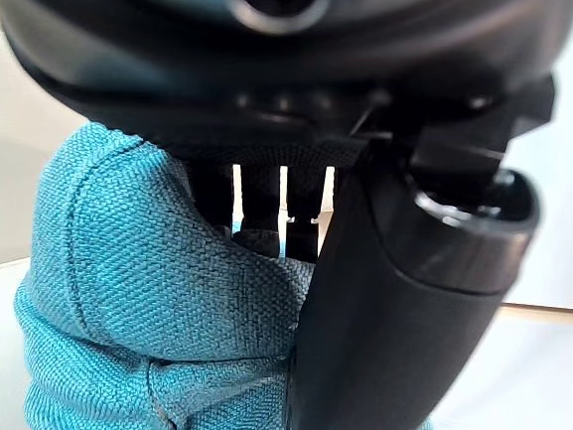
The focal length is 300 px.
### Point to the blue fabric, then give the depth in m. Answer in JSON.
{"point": [139, 311], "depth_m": 0.062}

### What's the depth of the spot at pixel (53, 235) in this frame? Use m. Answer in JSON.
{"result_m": 0.060}

